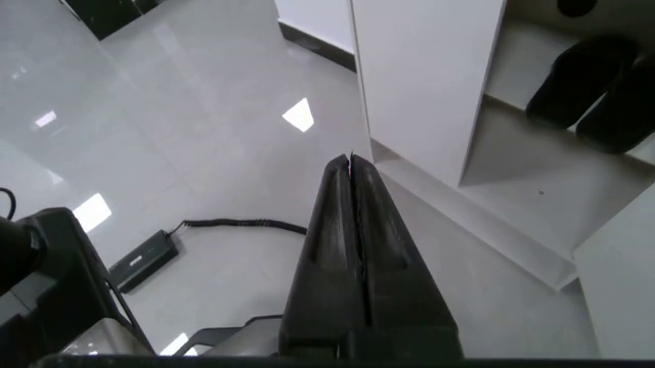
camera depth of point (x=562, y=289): 29.2 inches
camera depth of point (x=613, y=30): 23.0 inches
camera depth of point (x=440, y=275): 33.7 inches
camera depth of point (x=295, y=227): 41.0 inches
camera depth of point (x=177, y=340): 38.4 inches
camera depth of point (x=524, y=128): 31.4 inches
